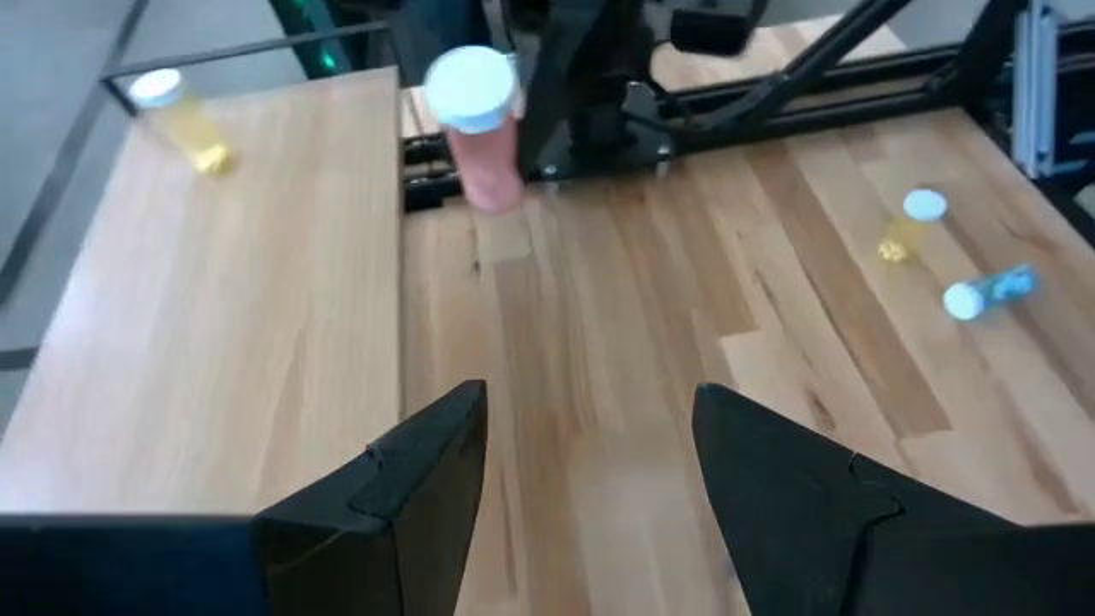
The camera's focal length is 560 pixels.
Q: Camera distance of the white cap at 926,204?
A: 40.4 cm
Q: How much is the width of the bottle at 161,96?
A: 2.7 cm
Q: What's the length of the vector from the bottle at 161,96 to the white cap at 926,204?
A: 50.8 cm
